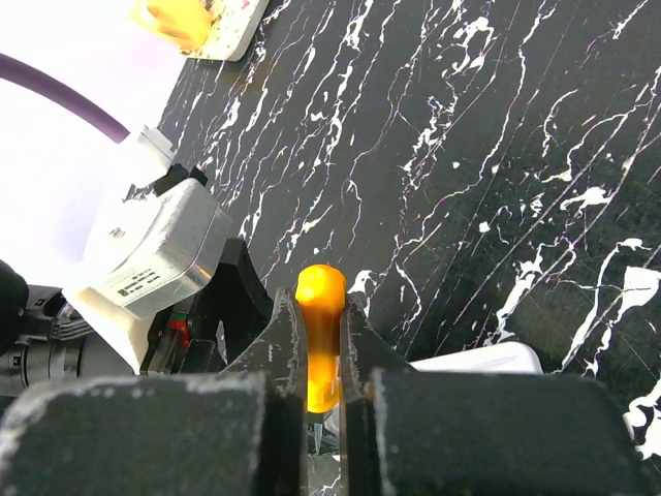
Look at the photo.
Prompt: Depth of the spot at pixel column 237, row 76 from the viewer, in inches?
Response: 20.0

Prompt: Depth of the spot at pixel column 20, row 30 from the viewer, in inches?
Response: 21.7

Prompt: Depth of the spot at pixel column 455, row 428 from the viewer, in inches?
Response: 1.3

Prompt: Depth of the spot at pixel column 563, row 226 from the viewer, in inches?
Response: 8.1

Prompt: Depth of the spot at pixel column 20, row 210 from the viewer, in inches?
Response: 24.3

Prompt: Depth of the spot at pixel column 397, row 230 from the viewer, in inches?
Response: 10.9

